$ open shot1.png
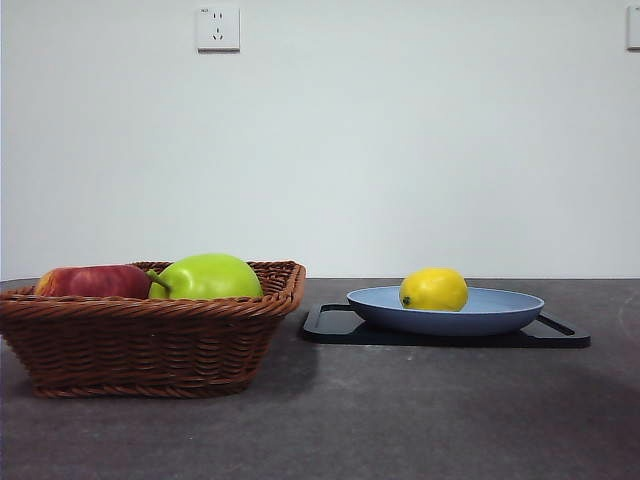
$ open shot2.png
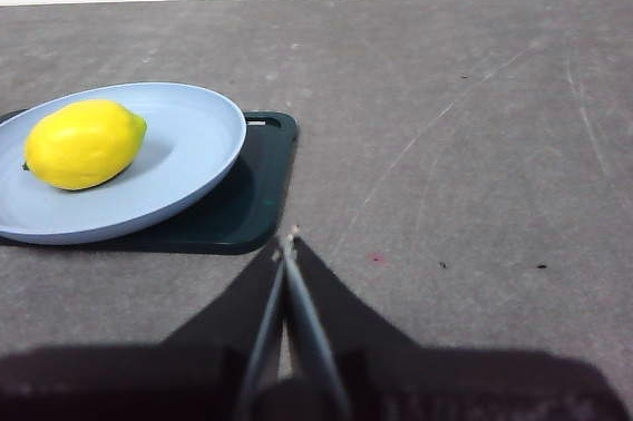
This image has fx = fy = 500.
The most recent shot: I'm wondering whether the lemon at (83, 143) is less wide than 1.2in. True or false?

false

